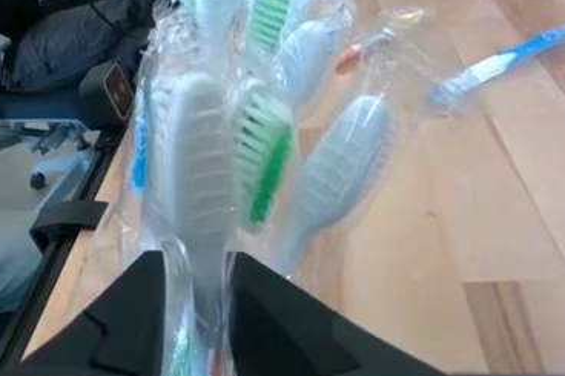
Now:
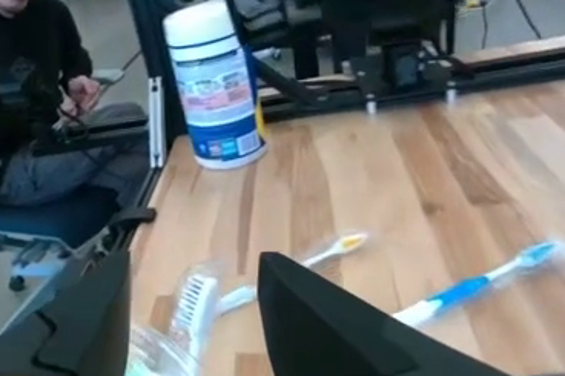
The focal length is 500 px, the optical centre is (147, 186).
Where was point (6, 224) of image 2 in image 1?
[22, 111]
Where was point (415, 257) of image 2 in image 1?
[478, 27]
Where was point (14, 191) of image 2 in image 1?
[27, 76]
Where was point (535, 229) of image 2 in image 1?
out of view
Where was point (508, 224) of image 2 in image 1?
out of view
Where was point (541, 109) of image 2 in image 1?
out of view
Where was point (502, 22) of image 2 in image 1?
out of view
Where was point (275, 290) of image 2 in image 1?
on the gripper
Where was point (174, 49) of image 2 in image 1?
out of view
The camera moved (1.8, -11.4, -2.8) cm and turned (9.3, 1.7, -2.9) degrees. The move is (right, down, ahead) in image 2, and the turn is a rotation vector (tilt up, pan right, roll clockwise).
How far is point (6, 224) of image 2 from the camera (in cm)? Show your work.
In image 1: (22, 111)
Lens distortion: small
Corrected for the turn = (22, 111) rotated by (-9.3, -1.7, 2.9) degrees = (10, 186)
Shift in y = 186 − 224 = -38 px
Pixels from centre = 186 − 186 = 0 px
Depth = (focal length × move down − pixels from centre × move ahead) ÷ shift = (500 × (-11.4) − 0 × (-2.8)) ÷ (-38) = (-5700 − 0) ÷ (-38) = -5700 ÷ (-38) = 150.0 cm
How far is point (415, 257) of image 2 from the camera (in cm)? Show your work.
In image 1: (478, 27)
Lens distortion: small
Corrected for the turn = (478, 27) rotated by (-9.3, -1.7, 2.9) degrees = (452, 130)
Shift in y = 130 − 257 = -127 px
Pixels from centre = 130 − 186 = -56 px
Depth = (focal length × move down − pixels from centre × move ahead) ÷ shift = (500 × (-11.4) − (-56) × (-2.8)) ÷ (-127) = (-5700 − 156.8) ÷ (-127) = -5856.8 ÷ (-127) = 46.1 cm
